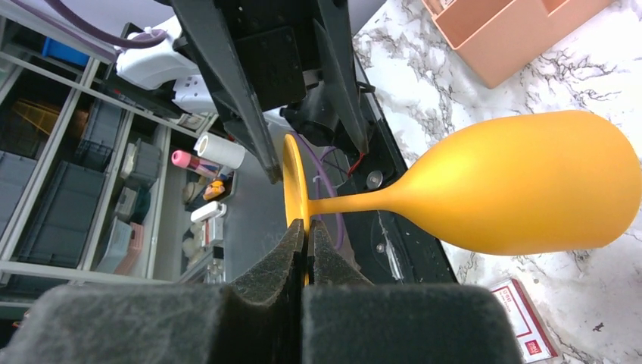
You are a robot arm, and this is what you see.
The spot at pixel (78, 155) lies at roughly 202.7 cm from the camera.
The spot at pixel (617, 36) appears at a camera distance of 31.2 cm.
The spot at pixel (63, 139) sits 201.8 cm from the camera.
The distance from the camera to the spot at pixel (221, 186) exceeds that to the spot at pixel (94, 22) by 27.7 cm.
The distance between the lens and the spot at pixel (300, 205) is 14.4 cm.
